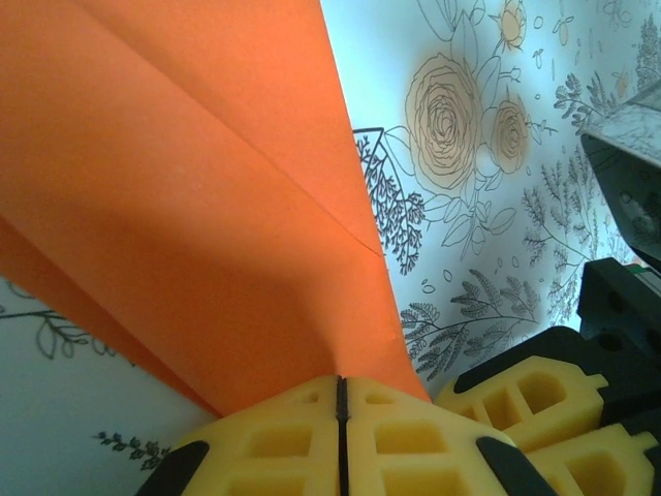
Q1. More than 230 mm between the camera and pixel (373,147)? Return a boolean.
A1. False

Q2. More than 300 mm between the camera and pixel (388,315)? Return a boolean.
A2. False

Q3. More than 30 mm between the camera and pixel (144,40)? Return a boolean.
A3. True

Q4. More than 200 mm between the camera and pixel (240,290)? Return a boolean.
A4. False

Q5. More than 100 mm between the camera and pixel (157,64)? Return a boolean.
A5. False

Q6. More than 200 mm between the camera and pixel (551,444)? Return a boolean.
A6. False

